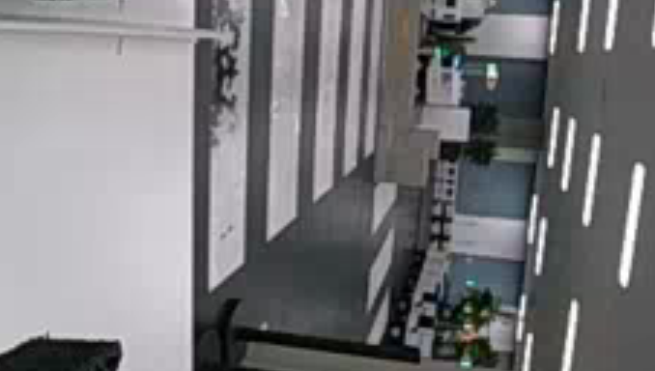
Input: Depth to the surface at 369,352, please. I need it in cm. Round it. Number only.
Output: 285
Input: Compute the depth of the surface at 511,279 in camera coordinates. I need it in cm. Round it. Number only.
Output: 1238
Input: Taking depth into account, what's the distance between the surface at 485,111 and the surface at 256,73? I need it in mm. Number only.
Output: 9910
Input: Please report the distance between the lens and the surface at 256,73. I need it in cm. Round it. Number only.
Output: 300
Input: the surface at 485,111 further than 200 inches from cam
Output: yep
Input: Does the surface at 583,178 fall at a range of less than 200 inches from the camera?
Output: nope
